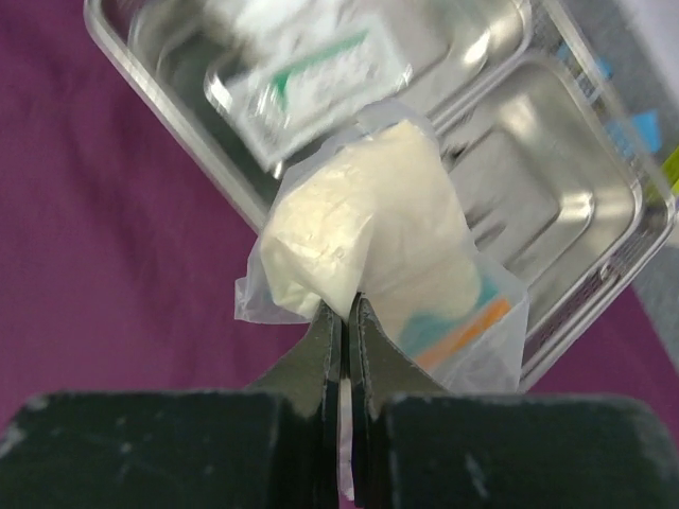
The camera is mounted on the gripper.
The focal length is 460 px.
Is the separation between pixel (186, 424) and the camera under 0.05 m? yes
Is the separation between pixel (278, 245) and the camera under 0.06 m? no
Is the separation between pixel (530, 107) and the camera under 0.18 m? no
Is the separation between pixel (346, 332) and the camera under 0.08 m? no
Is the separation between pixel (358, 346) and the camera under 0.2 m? yes
